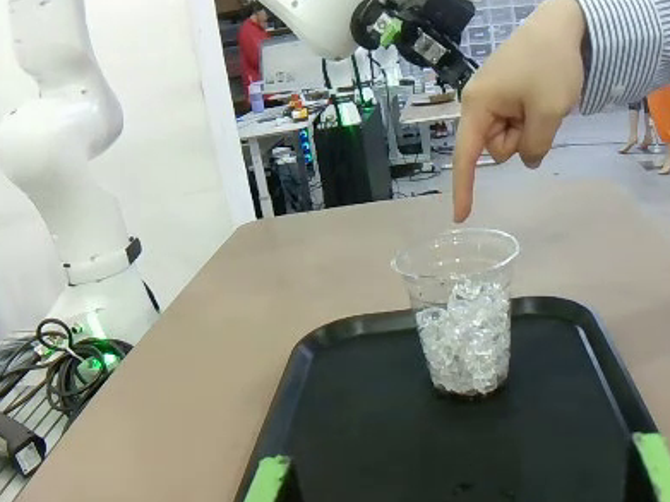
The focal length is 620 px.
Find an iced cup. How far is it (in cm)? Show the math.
Pixel: (470, 346)
Edge pixels: (444, 391), (458, 231)
Apparent span = sqrt((458 - 444)**2 + (391 - 231)**2) = 161 px
True span ~ 11.4 cm
Distance = focal length * true span / apparent span = 620 * 11.4 / 161 = 43.9 cm
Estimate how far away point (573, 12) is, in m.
0.380
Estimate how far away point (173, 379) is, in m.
0.530
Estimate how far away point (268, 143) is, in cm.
337.0
